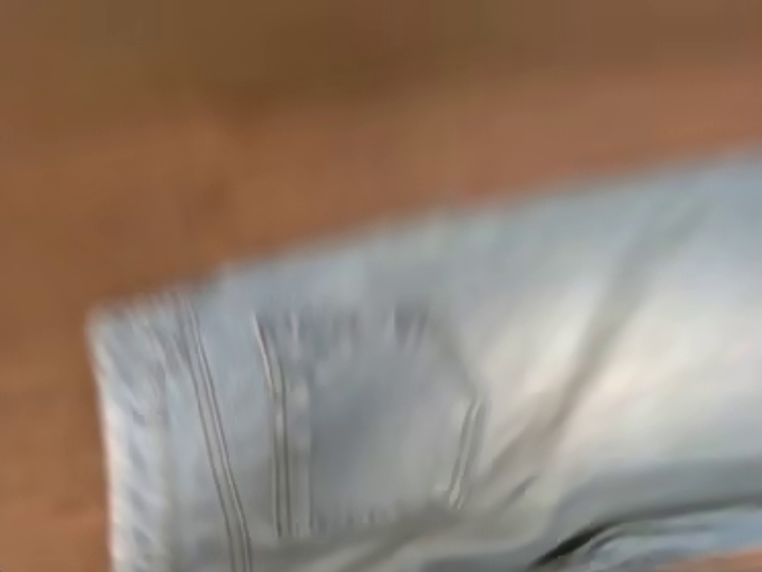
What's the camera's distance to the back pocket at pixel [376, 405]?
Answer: The depth is 0.396 metres.
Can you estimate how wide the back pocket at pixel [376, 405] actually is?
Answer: Best guess: 0.124 metres.
